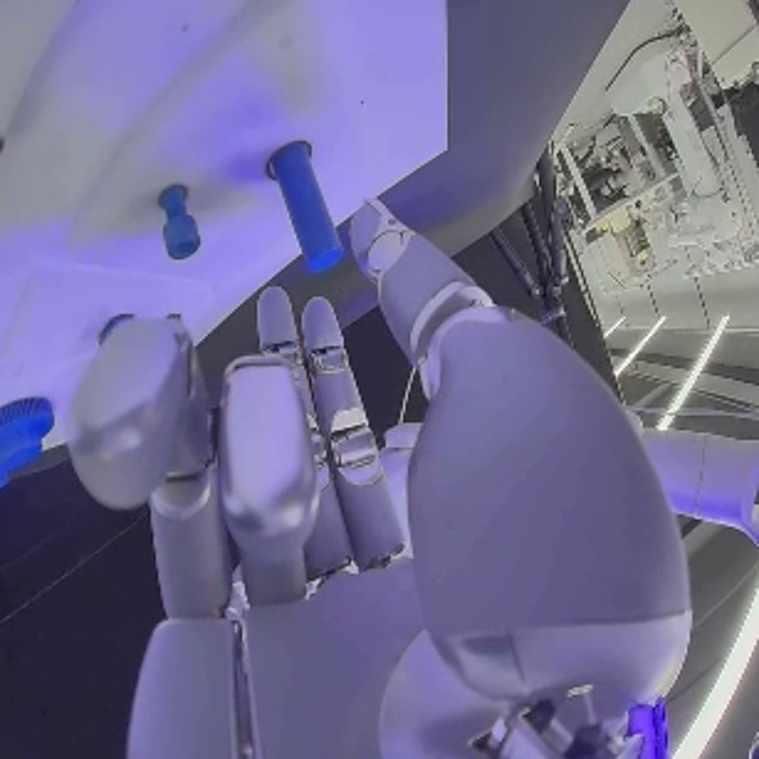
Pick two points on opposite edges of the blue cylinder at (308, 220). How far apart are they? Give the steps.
Physical span ≈ 4.6 cm
Endpoints: (285, 147), (325, 271)
Span in pixels = √((325 - 285)² + (271 - 147)²) = 130 px
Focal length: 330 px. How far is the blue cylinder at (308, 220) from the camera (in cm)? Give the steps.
Distance from the camera = focal length · physical span / span in pixels = 330 · 4.6 / 130 = 11.7 cm
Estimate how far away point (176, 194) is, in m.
0.096
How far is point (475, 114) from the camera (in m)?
0.200
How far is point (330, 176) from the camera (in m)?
0.166
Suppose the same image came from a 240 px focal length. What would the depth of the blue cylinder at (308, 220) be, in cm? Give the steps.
Distance from the camera = focal length · physical span / span in pixels = 240 · 4.6 / 130 = 8.5 cm
